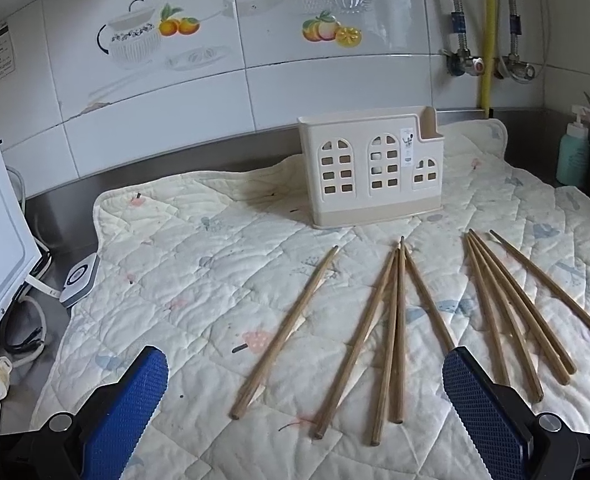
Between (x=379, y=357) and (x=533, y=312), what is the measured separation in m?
0.157

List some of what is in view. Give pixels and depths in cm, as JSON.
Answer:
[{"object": "cream utensil holder", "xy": [372, 170], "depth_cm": 42.3}]

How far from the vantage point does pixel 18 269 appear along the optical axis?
0.413 metres

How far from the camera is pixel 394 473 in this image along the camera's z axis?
0.171 m

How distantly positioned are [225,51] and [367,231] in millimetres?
358

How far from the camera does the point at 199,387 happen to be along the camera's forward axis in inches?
9.92

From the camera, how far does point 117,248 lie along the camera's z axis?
495 mm

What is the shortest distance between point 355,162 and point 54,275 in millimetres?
518

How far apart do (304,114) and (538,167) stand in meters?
0.510

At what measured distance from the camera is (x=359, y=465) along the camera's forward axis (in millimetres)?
180

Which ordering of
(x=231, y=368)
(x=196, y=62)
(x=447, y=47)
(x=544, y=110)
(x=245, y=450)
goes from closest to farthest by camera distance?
(x=245, y=450) < (x=231, y=368) < (x=196, y=62) < (x=447, y=47) < (x=544, y=110)

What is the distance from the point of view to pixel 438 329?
0.272 metres

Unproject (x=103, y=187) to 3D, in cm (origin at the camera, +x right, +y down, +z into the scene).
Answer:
(-33.3, -9.3, 52.3)

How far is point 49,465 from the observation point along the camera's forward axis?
0.046 m

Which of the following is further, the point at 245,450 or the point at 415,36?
the point at 415,36

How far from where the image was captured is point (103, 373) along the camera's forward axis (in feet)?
0.885

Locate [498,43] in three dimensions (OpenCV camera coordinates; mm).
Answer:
(399, -397, 506)

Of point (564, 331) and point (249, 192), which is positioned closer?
point (564, 331)
